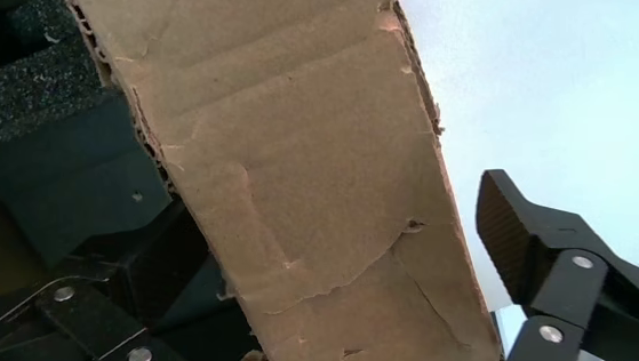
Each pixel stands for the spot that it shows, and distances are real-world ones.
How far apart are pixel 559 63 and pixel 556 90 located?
0.060 ft

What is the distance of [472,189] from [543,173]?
2.02 inches

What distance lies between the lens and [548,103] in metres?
0.341

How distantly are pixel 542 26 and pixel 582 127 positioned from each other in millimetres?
79

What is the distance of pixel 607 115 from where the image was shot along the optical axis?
34.8 cm

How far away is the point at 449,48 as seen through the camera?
1.056 ft

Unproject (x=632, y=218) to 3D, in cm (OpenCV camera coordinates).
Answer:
(23.4, 2.9, 37.7)

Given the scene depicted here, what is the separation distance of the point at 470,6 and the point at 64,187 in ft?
1.036

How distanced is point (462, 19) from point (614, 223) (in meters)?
0.196

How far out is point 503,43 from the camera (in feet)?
1.061

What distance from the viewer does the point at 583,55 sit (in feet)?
1.087

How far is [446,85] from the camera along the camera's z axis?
1.086ft

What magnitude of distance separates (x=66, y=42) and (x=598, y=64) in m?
0.323

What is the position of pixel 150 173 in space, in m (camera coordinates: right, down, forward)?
(-0.130, -0.006, 0.378)

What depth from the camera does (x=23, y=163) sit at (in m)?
0.356

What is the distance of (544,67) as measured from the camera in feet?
1.088

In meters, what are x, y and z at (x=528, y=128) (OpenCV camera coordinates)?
(0.144, -0.036, 0.346)

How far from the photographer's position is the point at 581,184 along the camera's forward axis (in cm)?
36.4
